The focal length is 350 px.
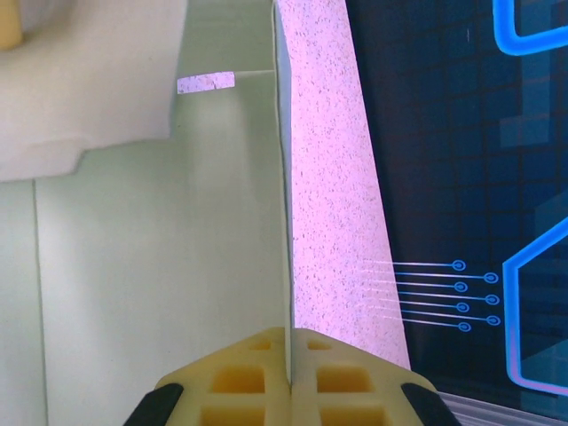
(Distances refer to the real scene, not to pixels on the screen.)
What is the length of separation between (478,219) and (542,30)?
217 millimetres

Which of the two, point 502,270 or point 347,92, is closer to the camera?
point 347,92

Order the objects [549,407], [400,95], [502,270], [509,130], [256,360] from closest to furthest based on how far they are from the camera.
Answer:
[256,360], [509,130], [400,95], [502,270], [549,407]

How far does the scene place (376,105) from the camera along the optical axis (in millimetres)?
448

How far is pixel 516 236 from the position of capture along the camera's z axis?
435 millimetres

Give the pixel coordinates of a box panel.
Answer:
[133, 266]

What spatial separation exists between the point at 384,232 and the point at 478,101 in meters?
0.197

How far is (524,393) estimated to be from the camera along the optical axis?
52.4cm

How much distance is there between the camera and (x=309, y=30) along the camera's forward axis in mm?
318

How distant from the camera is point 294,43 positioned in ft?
0.966

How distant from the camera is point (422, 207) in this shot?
1.569 feet

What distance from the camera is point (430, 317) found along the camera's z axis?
1.800 ft

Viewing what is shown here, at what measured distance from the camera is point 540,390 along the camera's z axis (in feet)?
1.674

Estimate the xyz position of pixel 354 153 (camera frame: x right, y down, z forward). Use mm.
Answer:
(80, -72, 401)

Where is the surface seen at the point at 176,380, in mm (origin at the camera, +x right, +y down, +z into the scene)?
(-21, 31, 65)

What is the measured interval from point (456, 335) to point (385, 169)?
29.0 cm

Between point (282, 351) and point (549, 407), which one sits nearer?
point (282, 351)

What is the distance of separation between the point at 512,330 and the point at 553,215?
18.6 centimetres
